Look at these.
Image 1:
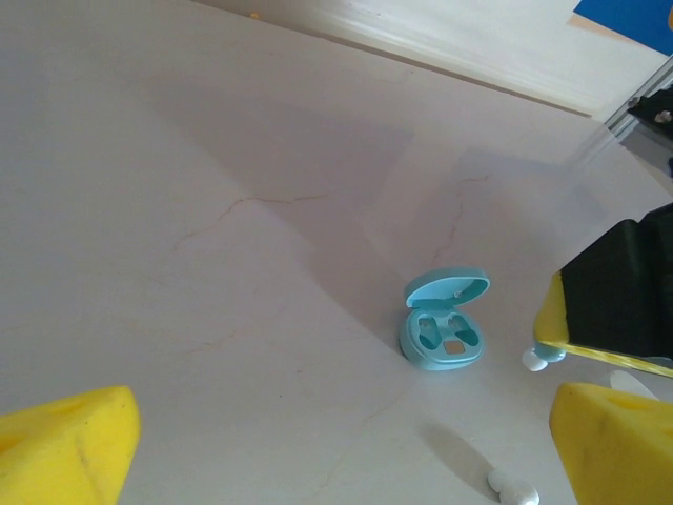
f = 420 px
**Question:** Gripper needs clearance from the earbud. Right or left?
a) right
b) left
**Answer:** b)

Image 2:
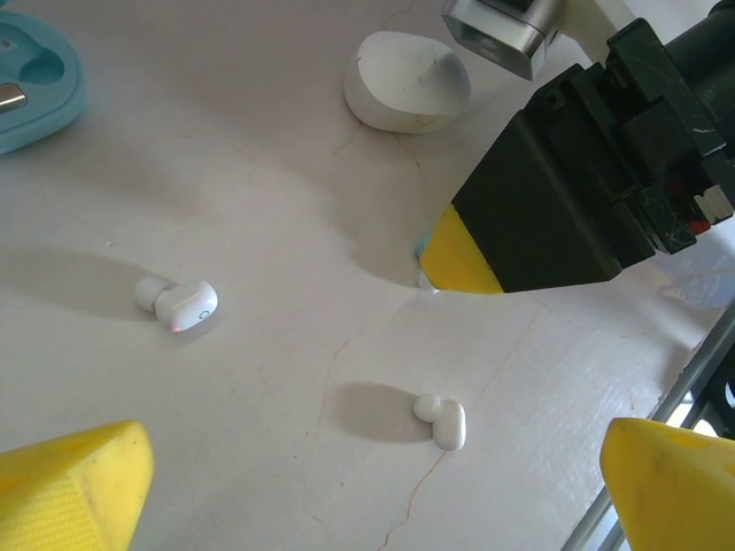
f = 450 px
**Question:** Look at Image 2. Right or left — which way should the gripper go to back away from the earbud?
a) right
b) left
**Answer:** a)

